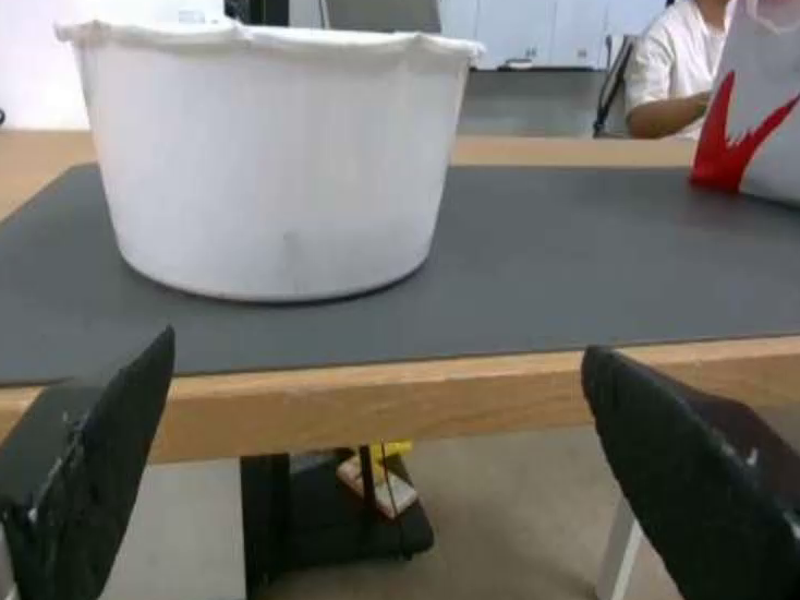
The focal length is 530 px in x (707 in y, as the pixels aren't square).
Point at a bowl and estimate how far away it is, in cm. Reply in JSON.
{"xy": [269, 165], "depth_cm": 24.2}
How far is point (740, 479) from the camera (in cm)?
8.0
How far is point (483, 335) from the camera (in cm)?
27.2
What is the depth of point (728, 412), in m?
0.092
